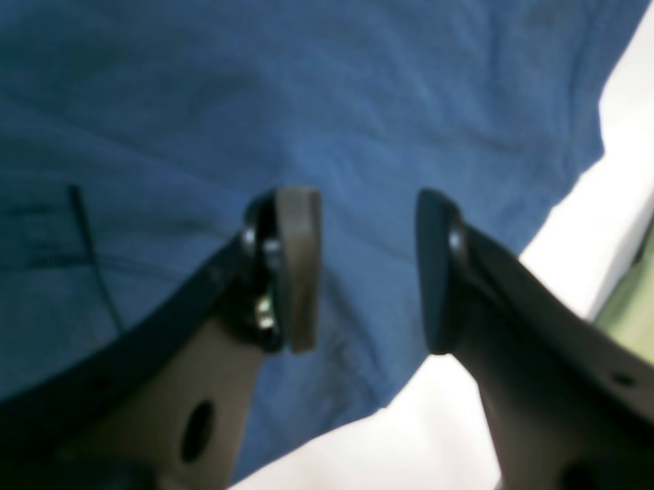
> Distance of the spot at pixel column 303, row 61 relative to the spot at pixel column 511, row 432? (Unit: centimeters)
14.1
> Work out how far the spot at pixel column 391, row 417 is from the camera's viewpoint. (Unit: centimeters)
19.7
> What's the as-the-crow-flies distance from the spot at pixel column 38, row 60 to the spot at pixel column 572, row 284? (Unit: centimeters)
26.0
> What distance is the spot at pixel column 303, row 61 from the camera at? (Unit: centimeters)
15.2
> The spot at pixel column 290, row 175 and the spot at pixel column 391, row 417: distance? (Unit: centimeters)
13.1
